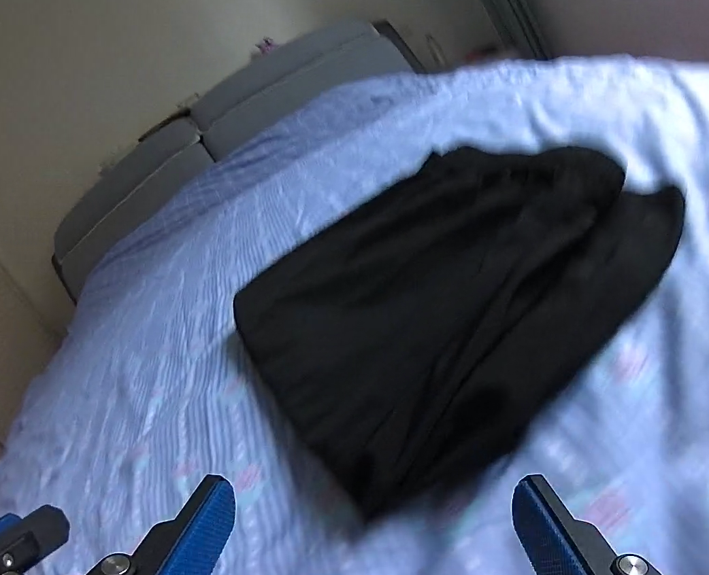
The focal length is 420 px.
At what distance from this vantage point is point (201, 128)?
1668 millimetres

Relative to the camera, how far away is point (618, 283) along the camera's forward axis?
0.19 meters

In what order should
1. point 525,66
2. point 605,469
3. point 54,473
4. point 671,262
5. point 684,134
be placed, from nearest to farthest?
point 605,469 → point 671,262 → point 684,134 → point 54,473 → point 525,66

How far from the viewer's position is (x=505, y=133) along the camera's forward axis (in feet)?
1.57

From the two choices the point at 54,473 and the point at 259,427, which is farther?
the point at 54,473

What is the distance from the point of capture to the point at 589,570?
0.190 feet

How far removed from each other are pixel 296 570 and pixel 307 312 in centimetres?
19.1

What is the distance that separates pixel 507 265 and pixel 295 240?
338mm

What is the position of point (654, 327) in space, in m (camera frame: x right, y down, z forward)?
(0.154, 0.014, 0.177)

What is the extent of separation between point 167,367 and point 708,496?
1.561ft

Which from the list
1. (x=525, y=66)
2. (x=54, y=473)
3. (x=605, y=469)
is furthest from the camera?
(x=525, y=66)

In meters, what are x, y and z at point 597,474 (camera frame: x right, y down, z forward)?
(0.101, 0.074, 0.141)

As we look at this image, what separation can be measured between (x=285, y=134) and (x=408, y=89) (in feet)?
1.38

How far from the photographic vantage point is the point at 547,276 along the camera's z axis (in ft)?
0.69

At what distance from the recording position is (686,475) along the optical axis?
11.7cm

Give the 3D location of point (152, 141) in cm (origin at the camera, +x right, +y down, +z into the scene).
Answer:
(-89.6, -69.2, 166.3)

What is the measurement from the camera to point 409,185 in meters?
0.37

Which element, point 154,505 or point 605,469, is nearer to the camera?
point 605,469

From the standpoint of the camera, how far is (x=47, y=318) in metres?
1.97

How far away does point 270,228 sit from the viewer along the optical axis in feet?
2.05

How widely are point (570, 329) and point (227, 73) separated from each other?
6.784 feet

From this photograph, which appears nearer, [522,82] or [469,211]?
[469,211]

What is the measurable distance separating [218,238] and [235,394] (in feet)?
1.71
